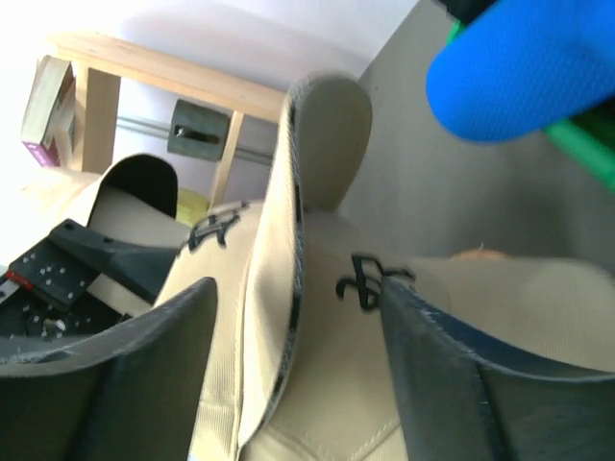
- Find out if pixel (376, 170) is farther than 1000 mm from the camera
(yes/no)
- no
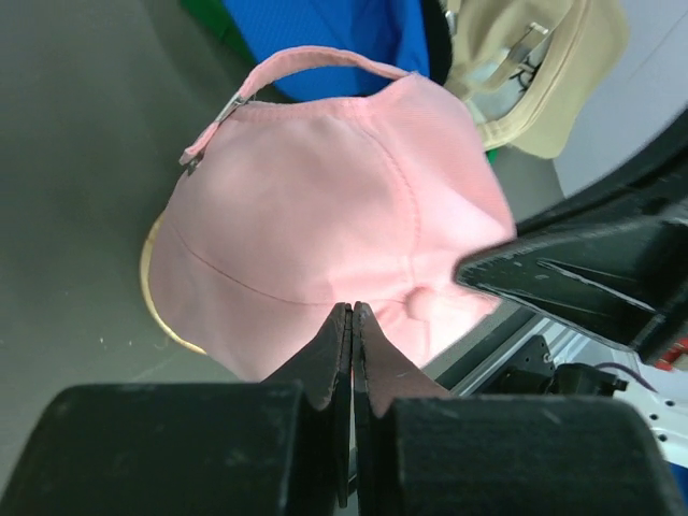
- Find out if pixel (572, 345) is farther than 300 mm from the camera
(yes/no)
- yes
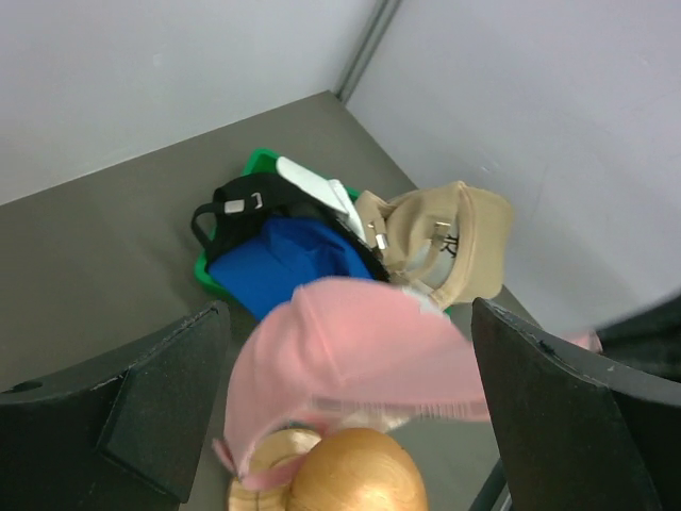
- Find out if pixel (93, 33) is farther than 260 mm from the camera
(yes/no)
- yes
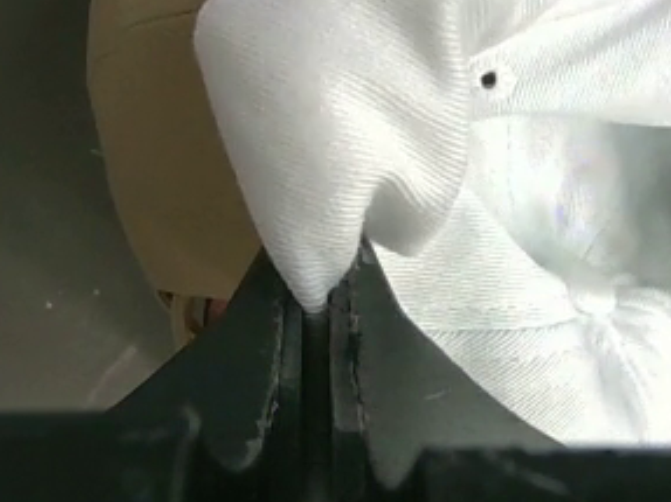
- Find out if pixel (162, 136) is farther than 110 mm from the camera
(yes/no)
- yes
